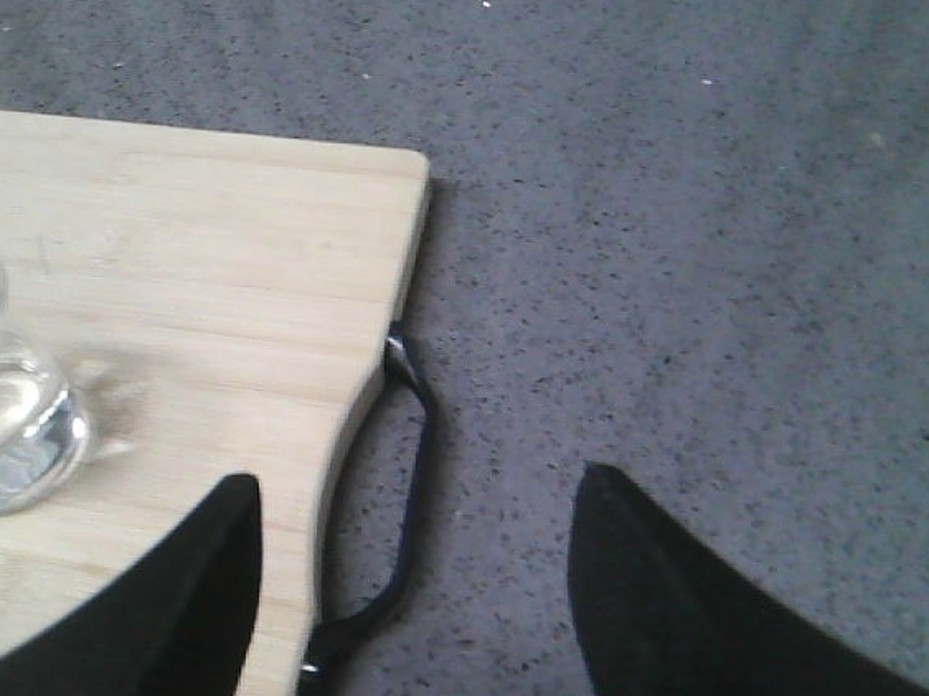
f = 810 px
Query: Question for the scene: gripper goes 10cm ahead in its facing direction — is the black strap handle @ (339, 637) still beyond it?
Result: no
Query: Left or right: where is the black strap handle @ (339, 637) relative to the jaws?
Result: left
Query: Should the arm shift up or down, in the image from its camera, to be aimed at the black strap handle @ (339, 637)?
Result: down
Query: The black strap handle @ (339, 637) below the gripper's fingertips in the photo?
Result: yes
